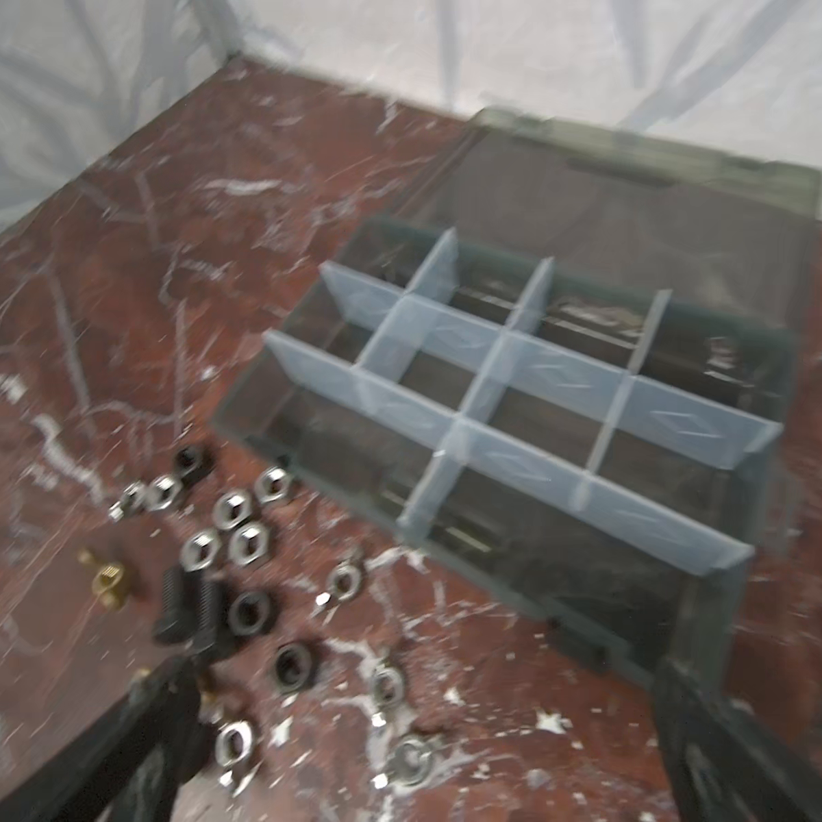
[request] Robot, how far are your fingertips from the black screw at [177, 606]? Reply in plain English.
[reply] Around 232mm to the black screw at [177, 606].
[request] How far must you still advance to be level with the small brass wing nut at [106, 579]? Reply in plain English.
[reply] Approximately 164mm.
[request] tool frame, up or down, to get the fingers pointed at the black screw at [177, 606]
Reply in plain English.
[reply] For pointing at the black screw at [177, 606], the required vertical shift in the gripper frame is down.
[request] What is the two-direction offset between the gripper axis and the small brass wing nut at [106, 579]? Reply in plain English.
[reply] To center the small brass wing nut at [106, 579] on the tool axis, the gripper moves 200mm to the left and 138mm down.
